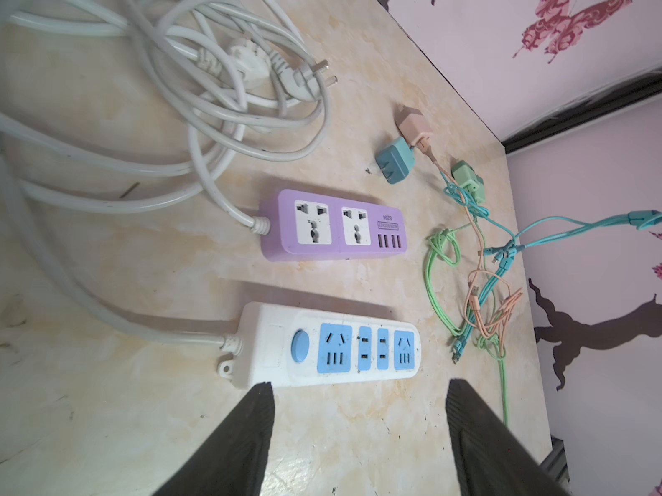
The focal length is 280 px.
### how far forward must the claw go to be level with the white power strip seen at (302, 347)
85 millimetres

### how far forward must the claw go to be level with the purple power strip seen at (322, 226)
154 millimetres

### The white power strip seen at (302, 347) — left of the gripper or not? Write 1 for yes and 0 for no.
1

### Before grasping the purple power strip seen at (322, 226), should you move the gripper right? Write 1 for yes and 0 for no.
0

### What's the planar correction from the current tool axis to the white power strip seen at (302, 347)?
left: 38 millimetres / down: 66 millimetres

